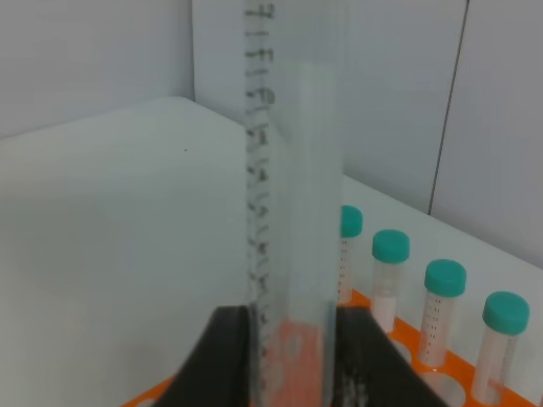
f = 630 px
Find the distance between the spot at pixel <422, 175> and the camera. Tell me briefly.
Around 597 mm.
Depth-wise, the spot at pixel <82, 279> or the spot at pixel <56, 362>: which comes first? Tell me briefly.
The spot at pixel <56, 362> is the nearer one.
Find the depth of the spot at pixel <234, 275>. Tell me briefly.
Estimated at 515 mm.
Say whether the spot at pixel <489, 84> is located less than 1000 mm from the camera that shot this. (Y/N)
Y
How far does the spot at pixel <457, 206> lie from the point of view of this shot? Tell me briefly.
Maybe 577 mm.
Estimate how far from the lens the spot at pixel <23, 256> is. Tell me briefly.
Estimated at 526 mm.
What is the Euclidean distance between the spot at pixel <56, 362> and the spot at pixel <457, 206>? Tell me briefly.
Close to 511 mm.
